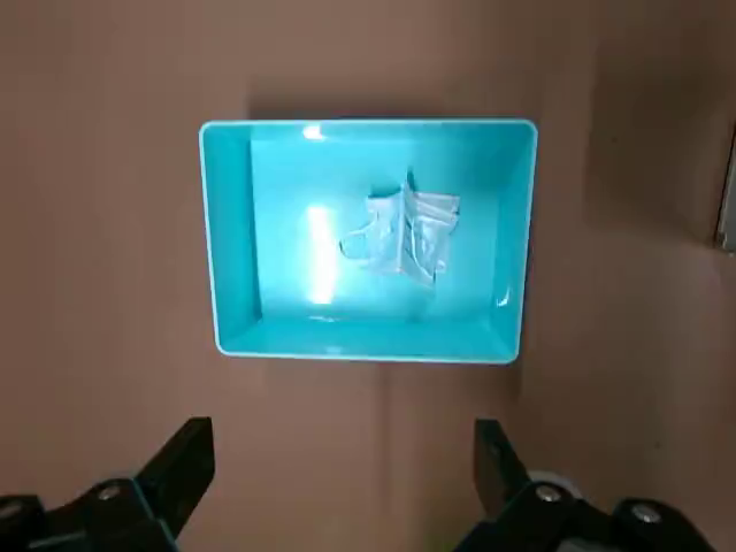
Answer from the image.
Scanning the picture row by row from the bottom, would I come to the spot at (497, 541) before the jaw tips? Yes.
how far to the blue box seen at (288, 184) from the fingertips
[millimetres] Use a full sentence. The blue box seen at (288, 184) is located 423 millimetres from the end effector's fingertips.
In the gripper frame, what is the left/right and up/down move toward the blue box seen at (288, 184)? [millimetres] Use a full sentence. In the gripper's own frame, pointing the fingers straight at the blue box seen at (288, 184) calls for a shift of 96 millimetres left and 119 millimetres up.
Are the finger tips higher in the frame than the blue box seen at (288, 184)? No.
